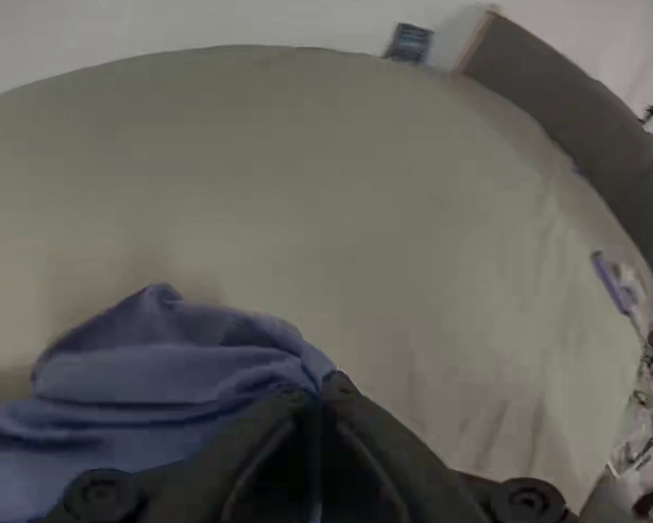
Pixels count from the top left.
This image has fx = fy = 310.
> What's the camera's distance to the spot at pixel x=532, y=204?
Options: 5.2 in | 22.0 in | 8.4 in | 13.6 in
22.0 in
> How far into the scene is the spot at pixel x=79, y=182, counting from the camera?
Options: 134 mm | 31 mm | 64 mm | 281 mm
281 mm
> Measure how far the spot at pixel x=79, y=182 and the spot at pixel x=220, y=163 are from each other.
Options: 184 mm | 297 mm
184 mm
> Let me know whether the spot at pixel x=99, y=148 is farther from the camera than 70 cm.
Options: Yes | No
No
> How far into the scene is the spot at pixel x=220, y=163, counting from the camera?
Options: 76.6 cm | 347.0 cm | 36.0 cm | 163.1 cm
36.0 cm
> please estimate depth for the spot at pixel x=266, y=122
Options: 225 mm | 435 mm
435 mm
